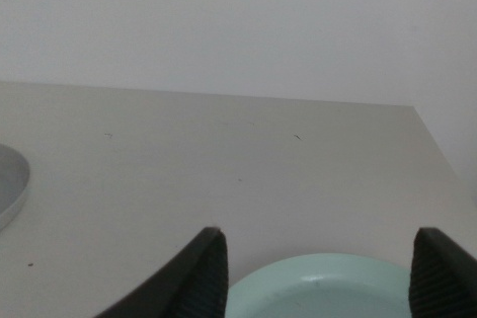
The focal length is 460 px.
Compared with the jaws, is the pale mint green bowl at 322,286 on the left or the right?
Right
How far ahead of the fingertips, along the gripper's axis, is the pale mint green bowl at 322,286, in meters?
Approximately 0.172 meters
